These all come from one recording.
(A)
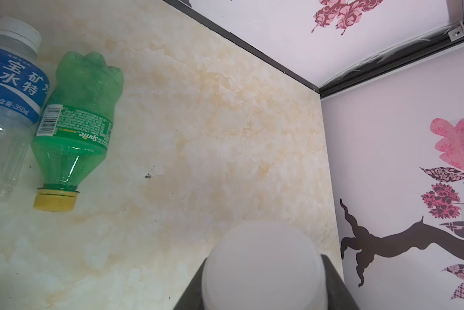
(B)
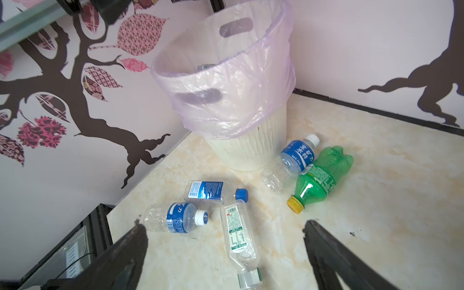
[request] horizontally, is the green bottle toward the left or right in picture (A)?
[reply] left
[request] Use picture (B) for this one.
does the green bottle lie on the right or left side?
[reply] right
